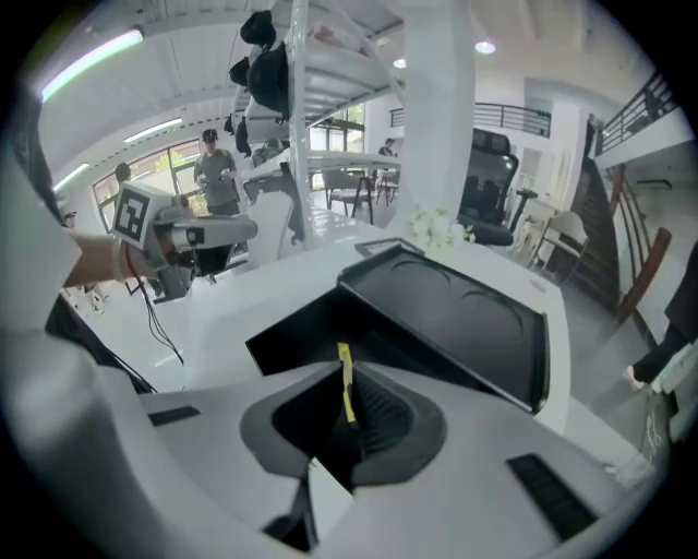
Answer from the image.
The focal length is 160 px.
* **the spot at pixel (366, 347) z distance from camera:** 0.209 meters
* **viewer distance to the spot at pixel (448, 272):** 0.224 meters
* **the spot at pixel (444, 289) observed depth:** 0.193 meters
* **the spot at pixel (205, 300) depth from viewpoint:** 0.269 meters
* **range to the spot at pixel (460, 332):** 0.140 meters
